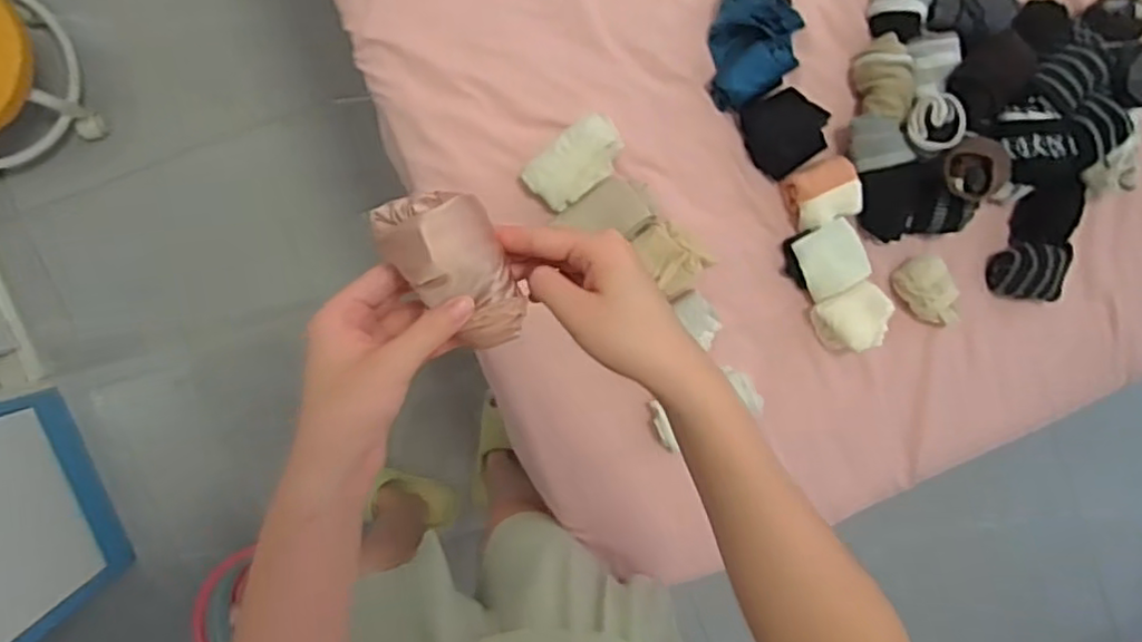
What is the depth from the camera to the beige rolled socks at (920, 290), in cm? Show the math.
Edge pixels: (926, 254), (926, 323)
Physical span across the view ≈ 7.5 cm
Apparent span = 323 − 254 = 69 px
Focal length ≈ 730 px
Distance = focal length × physical span / apparent span = 730 × 7.5 / 69 = 79.3 cm
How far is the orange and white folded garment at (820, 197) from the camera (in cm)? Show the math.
Edge pixels: (783, 202), (859, 179)
Physical span across the view ≈ 8.3 cm
Apparent span = √((859 − 783)² + (202 − 179)²) = 79 px
Distance = focal length × physical span / apparent span = 730 × 8.3 / 79 = 76.7 cm
